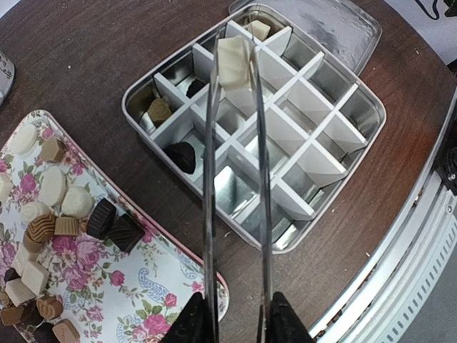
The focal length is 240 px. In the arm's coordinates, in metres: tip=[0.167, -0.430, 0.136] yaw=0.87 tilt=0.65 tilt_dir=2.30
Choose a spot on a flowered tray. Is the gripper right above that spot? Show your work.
Flowered tray: pixel (123, 298)
Where the gripper would land: (222, 263)
Gap right in the image ≈ -0.095 m
Gap up in the image ≈ -0.038 m
Image right, in the arm's axes = (cos(yaw), sin(yaw)) = (cos(0.87), sin(0.87)) = (0.645, 0.764)
Image up, in the arm's axes = (-sin(yaw), cos(yaw)) = (-0.764, 0.645)
Move = gap right × image right + gap up × image up = -0.095 × (0.645, 0.764) + (-0.038) × (-0.764, 0.645) = (-0.032, -0.097) m
Target = tip + move = (0.167, -0.430) + (-0.032, -0.097) = (0.135, -0.527) m
Distance to move = √((-0.032)² + (-0.097)²) = 0.102 m
Lined up (within 0.02 m)? 0.102 ≥ 0.02, so no
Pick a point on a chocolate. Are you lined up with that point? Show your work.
Chocolate: pixel (102, 217)
Where the gripper would land: (222, 263)
Gap right in the image ≈ -0.106 m
Gap up in the image ≈ 0.037 m
Image right, in the arm's axes = (cos(yaw), sin(yaw)) = (cos(0.87), sin(0.87)) = (0.645, 0.764)
Image up, in the arm's axes = (-sin(yaw), cos(yaw)) = (-0.764, 0.645)
Move = gap right × image right + gap up × image up = -0.106 × (0.645, 0.764) + 0.037 × (-0.764, 0.645) = (-0.097, -0.057) m
Target = tip + move = (0.167, -0.430) + (-0.097, -0.057) = (0.070, -0.487) m
Distance to move = √((-0.097)² + (-0.057)²) = 0.113 m
Lined up (within 0.02 m)? 0.113 ≥ 0.02, so no
